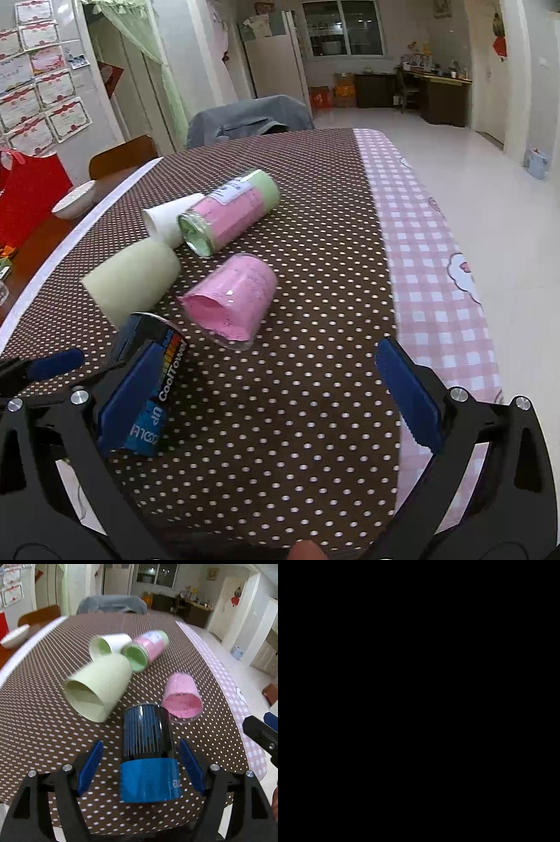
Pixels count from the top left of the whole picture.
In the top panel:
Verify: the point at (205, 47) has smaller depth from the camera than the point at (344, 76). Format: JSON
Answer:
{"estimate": true}
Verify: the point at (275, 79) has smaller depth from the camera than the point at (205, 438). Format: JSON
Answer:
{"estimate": false}
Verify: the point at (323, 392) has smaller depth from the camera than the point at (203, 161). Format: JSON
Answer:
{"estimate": true}
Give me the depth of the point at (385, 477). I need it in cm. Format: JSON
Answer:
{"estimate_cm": 13.6}
